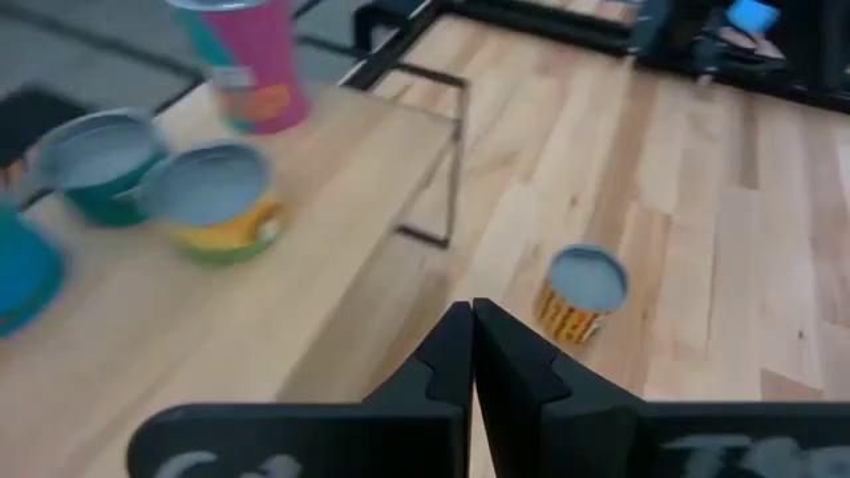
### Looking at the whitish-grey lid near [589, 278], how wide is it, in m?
Looks like 0.061 m.

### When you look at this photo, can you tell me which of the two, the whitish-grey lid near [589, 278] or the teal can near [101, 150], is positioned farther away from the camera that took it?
Farther: the whitish-grey lid

